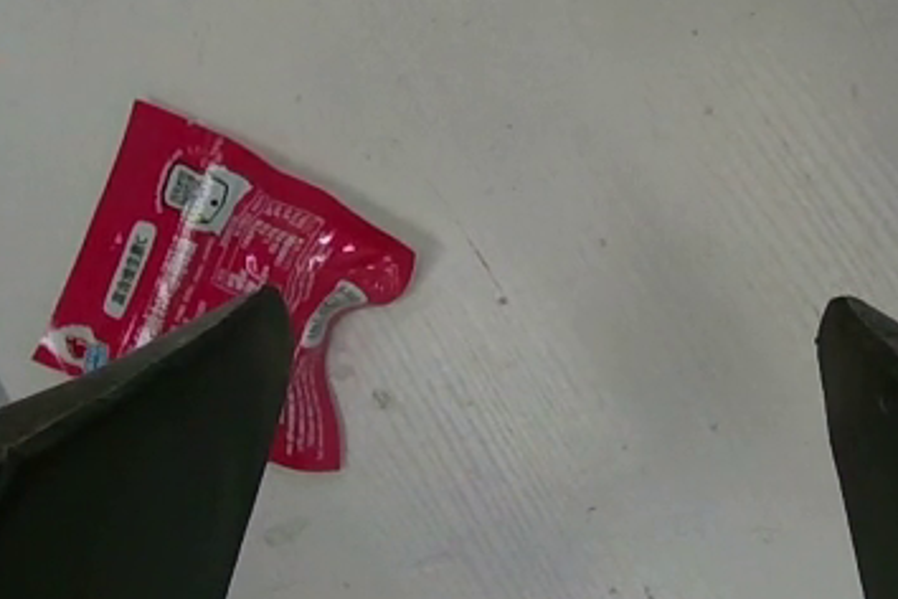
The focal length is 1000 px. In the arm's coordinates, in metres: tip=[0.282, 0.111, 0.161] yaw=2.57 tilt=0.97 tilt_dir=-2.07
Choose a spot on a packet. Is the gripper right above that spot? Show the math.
Packet: pixel (201, 222)
Spot straight below the gripper: (624, 305)
Offset right in the picture ≈ -0.131 m
Offset up in the picture ≈ 0.025 m
Picture right, in the arm's axes = (cos(yaw), sin(yaw)) = (cos(2.57), sin(2.57)) = (-0.841, 0.541)
Picture up, in the arm's axes = (-sin(yaw), cos(yaw)) = (-0.541, -0.841)
Move = offset right × picture right + offset up × picture up = -0.131 × (-0.841, 0.541) + 0.025 × (-0.541, -0.841) = (0.097, -0.092) m
Goal = tip + move = (0.282, 0.111) + (0.097, -0.092) = (0.379, 0.019) m
Length of the move = √(0.097² + (-0.092)²) = 0.134 m
Lined up (within 0.02 m)? 0.134 ≥ 0.02, so no
